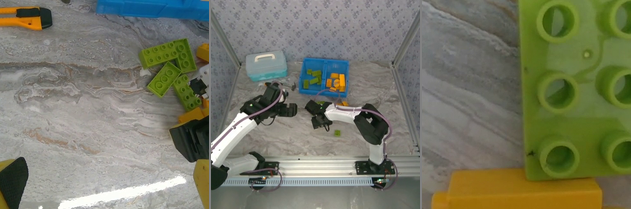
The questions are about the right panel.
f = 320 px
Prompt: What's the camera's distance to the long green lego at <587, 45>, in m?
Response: 0.076 meters

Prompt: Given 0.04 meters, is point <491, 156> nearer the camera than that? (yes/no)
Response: No

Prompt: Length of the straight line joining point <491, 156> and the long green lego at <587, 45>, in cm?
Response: 4.0 centimeters

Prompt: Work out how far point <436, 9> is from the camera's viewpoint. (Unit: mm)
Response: 80 millimeters

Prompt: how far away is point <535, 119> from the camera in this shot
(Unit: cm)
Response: 7.9 centimeters

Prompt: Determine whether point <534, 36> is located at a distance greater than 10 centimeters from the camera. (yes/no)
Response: No

